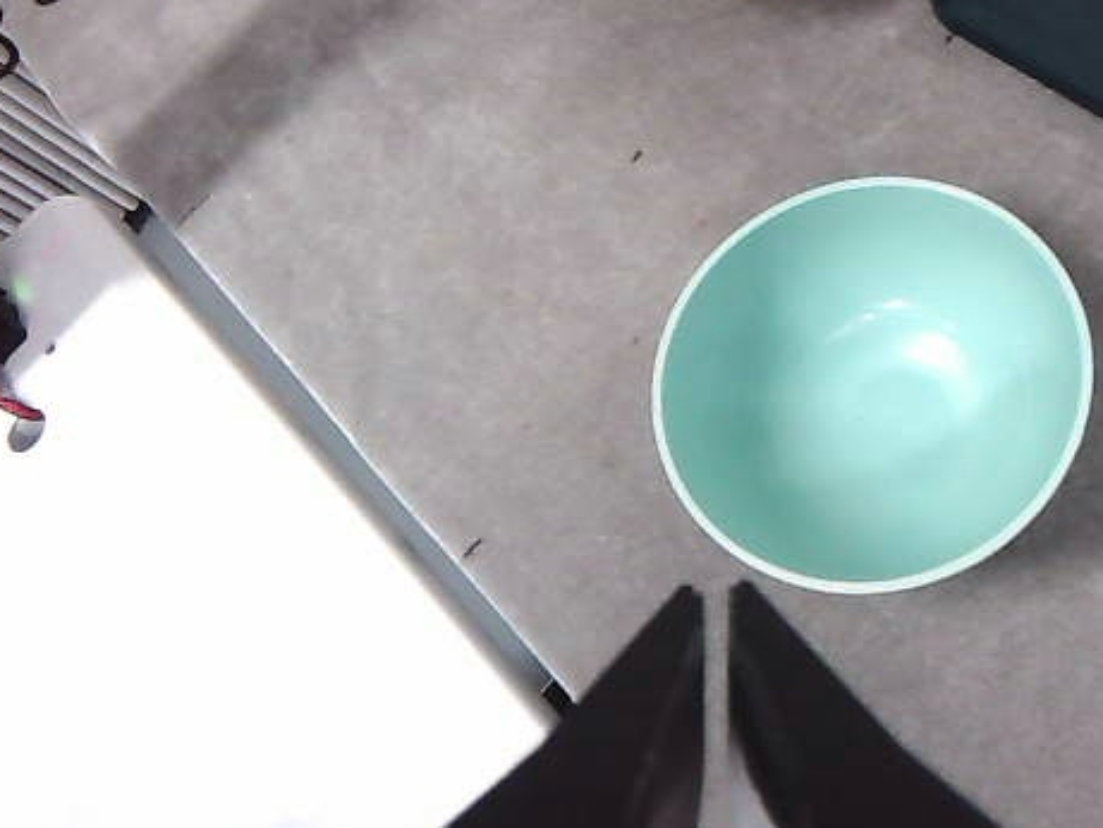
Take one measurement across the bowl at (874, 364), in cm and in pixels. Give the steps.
Real size ~ 12.5 cm
Edge pixels: (654, 385), (1092, 385)
Apparent size = 1092 - 654 = 438 px
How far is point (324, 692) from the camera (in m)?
0.371
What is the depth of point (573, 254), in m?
0.405
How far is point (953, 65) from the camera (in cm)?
38.2
